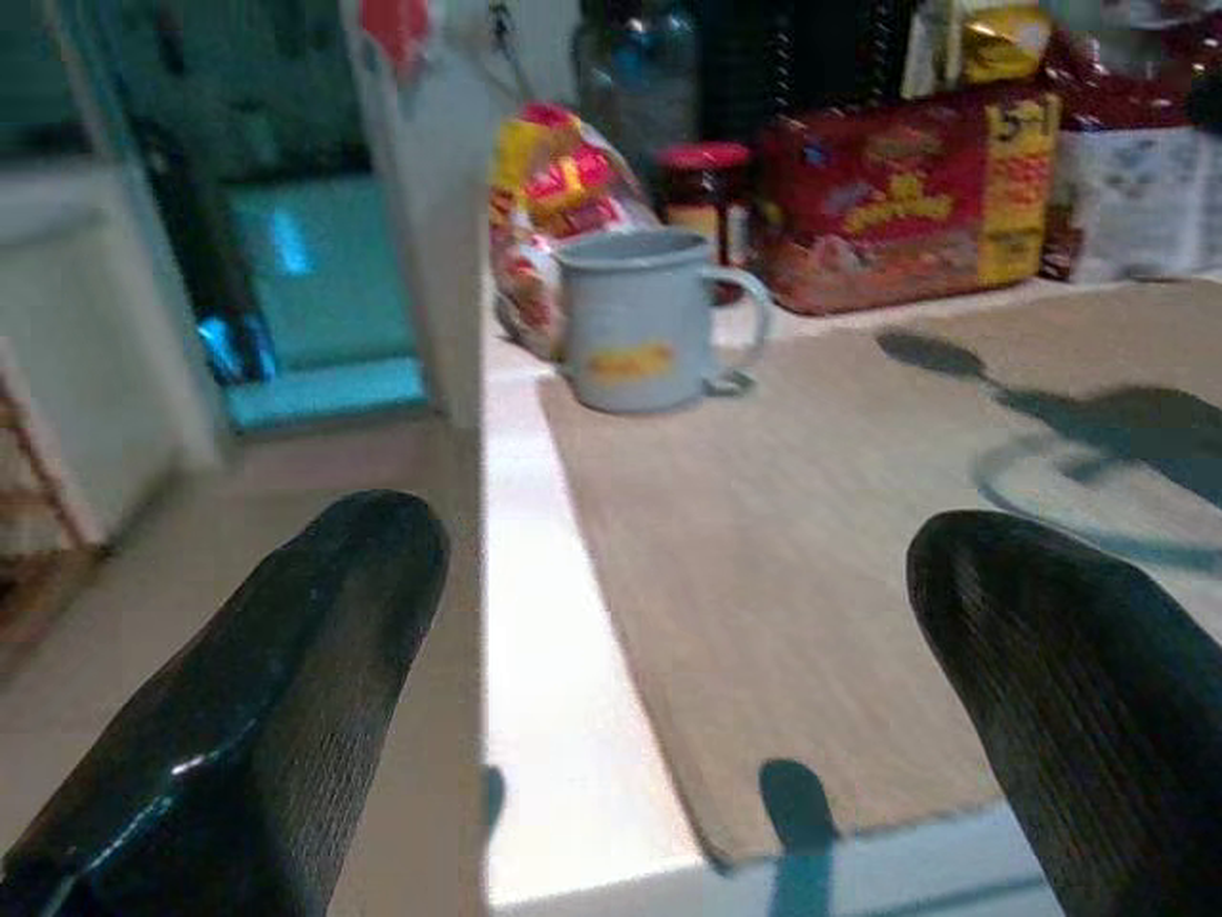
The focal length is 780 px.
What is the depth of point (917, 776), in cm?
18.8
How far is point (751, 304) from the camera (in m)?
0.54
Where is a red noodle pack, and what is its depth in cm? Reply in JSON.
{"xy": [890, 180], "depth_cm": 47.1}
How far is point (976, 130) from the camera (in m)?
0.47
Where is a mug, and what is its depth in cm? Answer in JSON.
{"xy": [640, 344], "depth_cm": 37.7}
